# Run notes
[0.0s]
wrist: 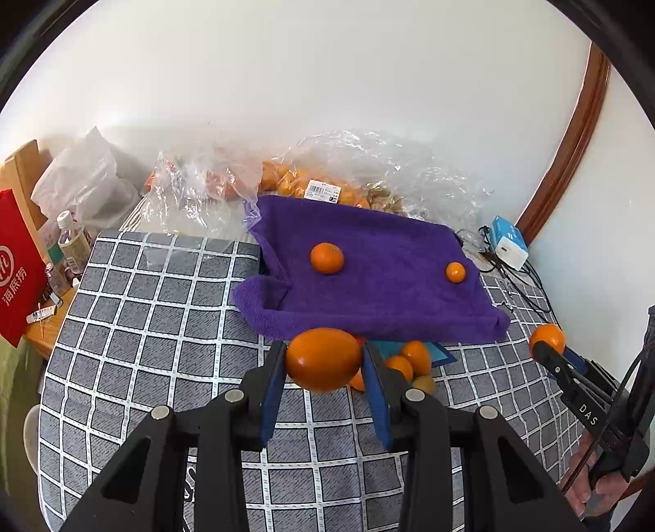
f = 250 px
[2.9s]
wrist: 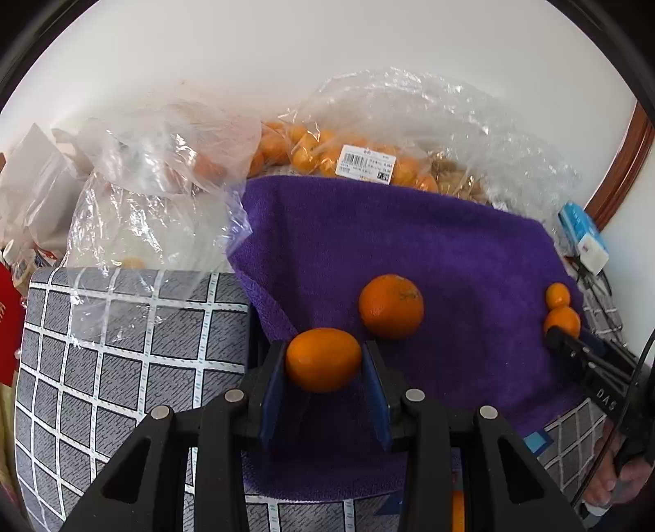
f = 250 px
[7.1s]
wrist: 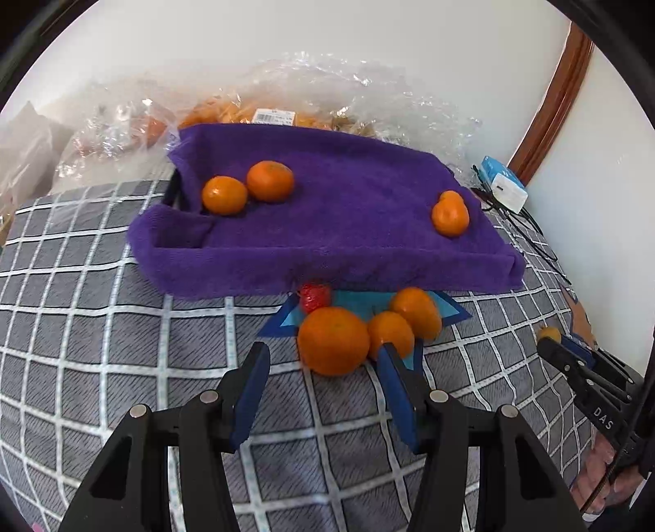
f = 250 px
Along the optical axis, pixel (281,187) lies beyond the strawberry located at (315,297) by 4.5 cm.
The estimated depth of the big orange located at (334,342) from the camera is 12.7 cm.
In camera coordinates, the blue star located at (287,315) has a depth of 15.6 cm.
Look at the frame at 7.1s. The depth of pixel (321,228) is 20.4 cm.
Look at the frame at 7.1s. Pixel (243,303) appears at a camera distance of 15.4 cm.
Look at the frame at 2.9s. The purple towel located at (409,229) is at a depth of 21.3 cm.
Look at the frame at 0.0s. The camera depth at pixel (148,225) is 27.1 cm.
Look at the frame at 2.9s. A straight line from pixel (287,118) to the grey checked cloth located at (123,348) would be 27.3 cm long.
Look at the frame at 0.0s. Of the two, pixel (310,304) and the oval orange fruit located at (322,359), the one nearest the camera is the oval orange fruit located at (322,359).
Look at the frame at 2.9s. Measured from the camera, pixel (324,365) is 10.1 cm away.
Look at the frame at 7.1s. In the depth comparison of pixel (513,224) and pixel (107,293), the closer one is pixel (107,293).
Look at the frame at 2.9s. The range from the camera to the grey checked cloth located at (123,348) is 12.7 cm.
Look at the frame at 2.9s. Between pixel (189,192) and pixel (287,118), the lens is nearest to pixel (189,192).
